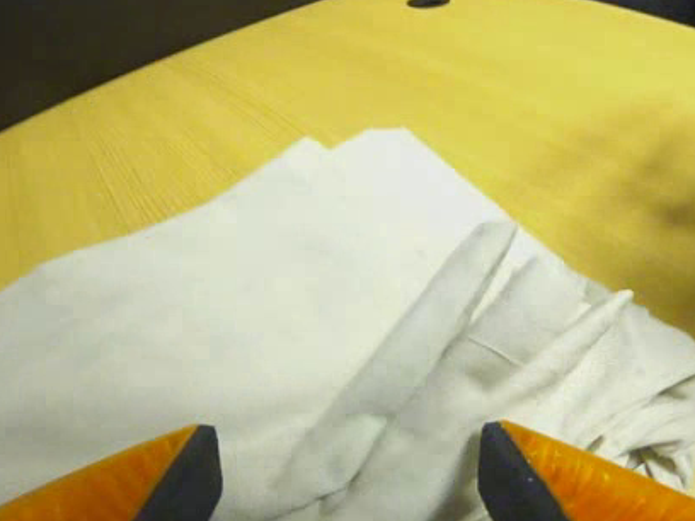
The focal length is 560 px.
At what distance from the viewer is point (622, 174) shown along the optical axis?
0.369m

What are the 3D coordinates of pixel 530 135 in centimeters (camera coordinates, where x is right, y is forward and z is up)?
(15.2, 42.0, 11.4)

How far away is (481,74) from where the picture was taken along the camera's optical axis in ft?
1.646

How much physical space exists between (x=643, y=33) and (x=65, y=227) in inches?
26.43

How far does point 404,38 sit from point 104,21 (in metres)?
0.353

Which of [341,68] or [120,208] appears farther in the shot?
[341,68]

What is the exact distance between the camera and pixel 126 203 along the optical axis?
402 mm

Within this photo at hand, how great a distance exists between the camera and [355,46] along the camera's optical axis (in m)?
0.581

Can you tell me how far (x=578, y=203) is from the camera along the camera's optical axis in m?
0.355

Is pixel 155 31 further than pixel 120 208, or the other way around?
pixel 155 31

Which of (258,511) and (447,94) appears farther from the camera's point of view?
(447,94)

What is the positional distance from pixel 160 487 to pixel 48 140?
0.528m

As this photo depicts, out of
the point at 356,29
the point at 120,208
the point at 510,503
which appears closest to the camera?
the point at 510,503

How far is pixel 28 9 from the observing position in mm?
444

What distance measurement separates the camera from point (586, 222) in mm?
340

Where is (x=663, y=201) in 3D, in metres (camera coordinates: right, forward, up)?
(0.227, 0.343, 0.041)

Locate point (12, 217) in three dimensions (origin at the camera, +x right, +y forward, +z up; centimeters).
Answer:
(-29.2, 41.2, 3.4)

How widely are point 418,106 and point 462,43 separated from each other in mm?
163

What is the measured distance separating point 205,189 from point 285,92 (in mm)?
176

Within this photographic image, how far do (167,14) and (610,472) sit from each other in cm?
66.2

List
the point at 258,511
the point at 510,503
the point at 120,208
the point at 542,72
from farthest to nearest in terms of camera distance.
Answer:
the point at 542,72 → the point at 120,208 → the point at 258,511 → the point at 510,503

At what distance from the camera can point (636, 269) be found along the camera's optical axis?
30.3 centimetres

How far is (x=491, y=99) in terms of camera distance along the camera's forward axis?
46.6cm
